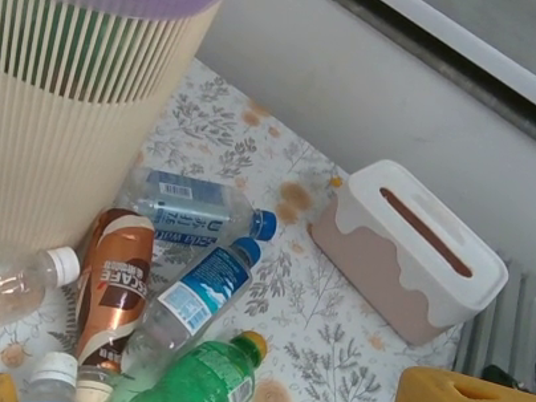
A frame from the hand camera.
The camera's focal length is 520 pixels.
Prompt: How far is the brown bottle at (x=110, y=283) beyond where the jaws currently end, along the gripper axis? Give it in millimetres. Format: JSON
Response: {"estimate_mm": 269}

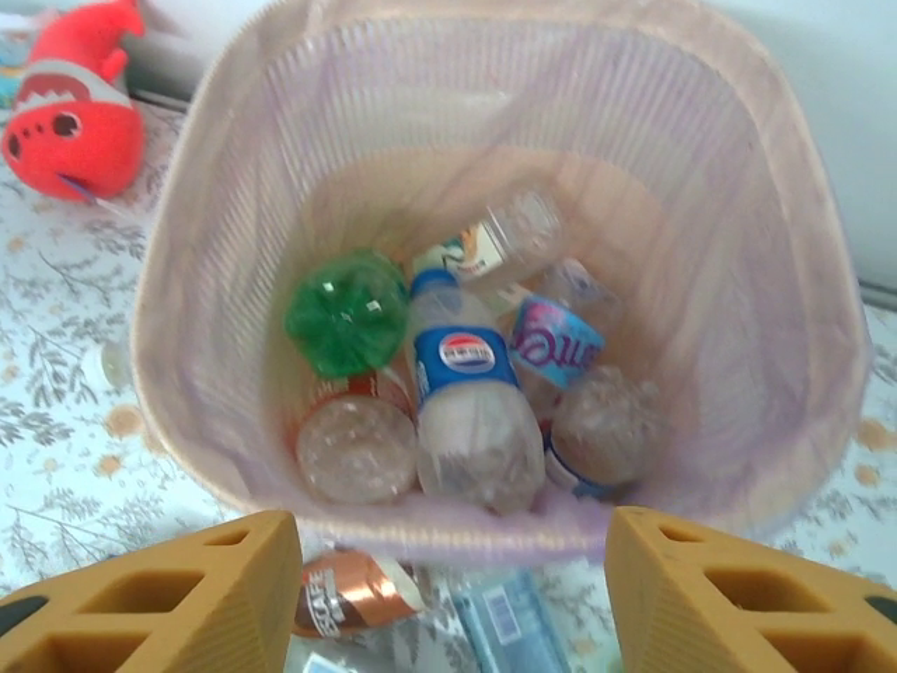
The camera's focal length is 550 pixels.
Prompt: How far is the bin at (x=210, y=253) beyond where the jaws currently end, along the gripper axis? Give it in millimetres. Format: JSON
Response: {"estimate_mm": 151}

